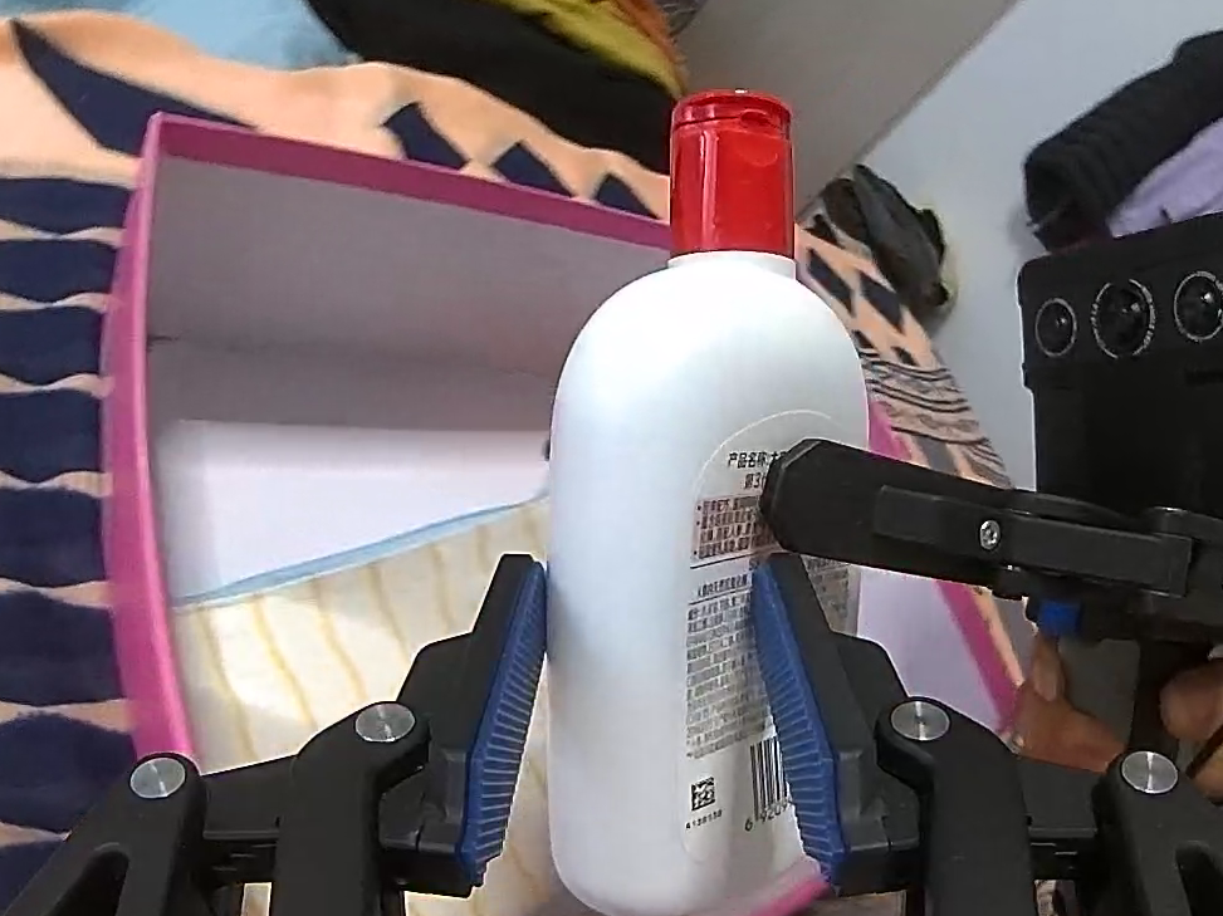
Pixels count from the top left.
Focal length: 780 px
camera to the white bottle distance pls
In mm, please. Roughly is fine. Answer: about 117 mm
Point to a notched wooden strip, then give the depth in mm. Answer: not in view
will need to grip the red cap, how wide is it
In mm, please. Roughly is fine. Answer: about 22 mm
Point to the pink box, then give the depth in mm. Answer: (130, 401), 138 mm
